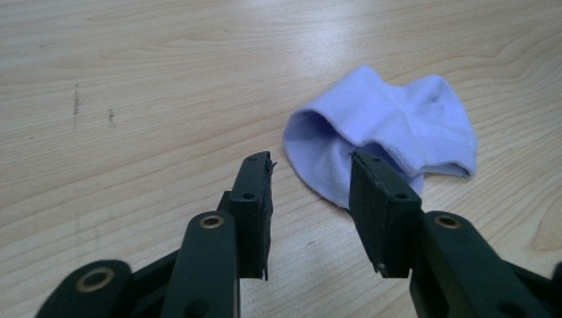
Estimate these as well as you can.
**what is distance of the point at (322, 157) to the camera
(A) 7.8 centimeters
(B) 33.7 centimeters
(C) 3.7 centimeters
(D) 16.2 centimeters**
D

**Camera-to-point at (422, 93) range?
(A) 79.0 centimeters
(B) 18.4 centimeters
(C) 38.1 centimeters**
B

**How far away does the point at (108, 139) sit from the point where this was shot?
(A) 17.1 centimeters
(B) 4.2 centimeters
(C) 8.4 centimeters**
A

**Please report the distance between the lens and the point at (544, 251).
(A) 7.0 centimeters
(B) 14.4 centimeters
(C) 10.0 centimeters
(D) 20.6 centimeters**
B

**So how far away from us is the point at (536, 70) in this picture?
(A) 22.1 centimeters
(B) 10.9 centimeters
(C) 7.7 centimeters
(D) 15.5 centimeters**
A

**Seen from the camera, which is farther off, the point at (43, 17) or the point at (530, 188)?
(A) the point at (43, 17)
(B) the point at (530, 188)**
A

